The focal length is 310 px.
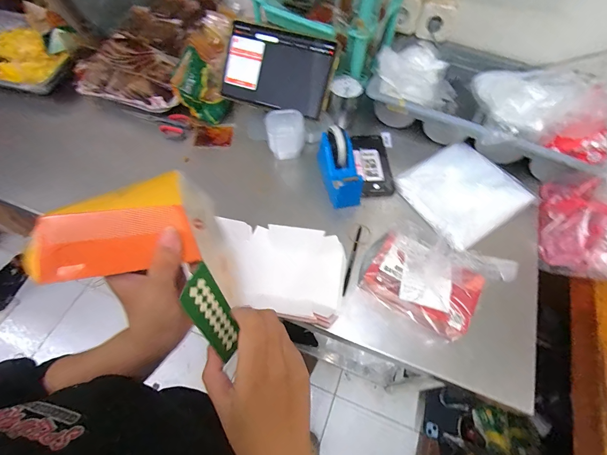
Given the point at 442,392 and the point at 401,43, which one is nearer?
the point at 401,43

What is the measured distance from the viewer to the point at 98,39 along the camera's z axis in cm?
87.1

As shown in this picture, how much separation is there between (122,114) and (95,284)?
1067 millimetres

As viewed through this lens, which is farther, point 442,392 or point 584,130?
point 442,392

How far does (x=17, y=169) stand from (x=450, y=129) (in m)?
1.368

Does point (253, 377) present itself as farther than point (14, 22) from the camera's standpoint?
No

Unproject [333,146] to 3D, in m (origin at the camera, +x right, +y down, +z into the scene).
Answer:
(0.061, -0.169, 0.652)

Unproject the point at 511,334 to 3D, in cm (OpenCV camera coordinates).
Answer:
(36.4, 18.8, 55.2)

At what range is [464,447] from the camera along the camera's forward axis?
1.036 metres

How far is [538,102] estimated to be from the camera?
0.607m

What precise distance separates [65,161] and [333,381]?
1.285 meters

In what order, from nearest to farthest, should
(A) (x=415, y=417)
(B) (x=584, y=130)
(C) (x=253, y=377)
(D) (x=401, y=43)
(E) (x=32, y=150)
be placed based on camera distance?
(C) (x=253, y=377) < (B) (x=584, y=130) < (D) (x=401, y=43) < (E) (x=32, y=150) < (A) (x=415, y=417)

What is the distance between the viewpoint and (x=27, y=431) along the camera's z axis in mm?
213

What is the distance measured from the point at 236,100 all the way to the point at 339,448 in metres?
1.267

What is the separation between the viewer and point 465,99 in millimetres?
835

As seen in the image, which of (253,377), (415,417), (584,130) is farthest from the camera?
(415,417)

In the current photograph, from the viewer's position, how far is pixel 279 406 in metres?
0.246

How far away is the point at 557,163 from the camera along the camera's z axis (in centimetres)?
63.8

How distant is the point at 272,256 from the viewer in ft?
1.966

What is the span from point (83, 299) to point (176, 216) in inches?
68.02

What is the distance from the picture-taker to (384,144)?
77.3 cm

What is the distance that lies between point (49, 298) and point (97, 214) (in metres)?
1.786

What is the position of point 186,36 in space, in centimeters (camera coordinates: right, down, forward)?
(-34.9, -56.8, 93.6)
